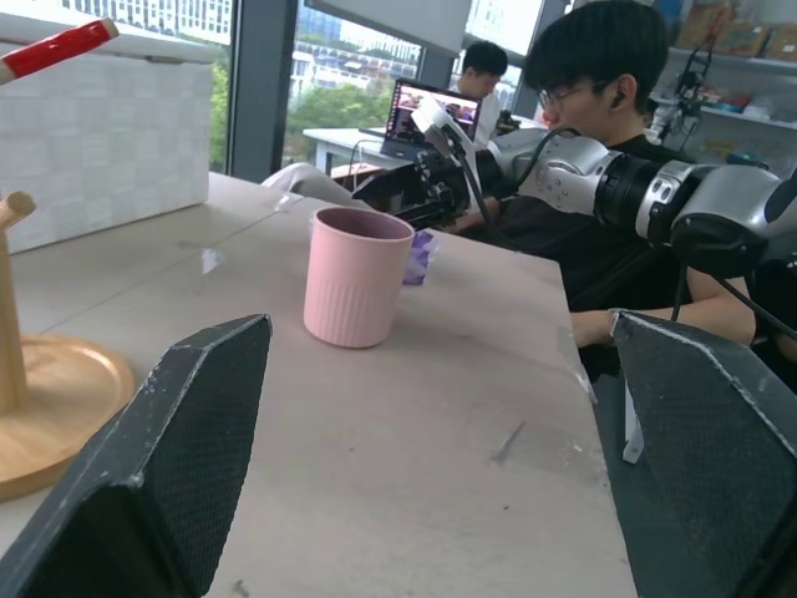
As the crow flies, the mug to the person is 70 centimeters.
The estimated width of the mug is 7 centimeters.
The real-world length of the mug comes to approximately 12 centimeters.
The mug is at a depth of 37 centimeters.
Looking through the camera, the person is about 85 centimeters away.
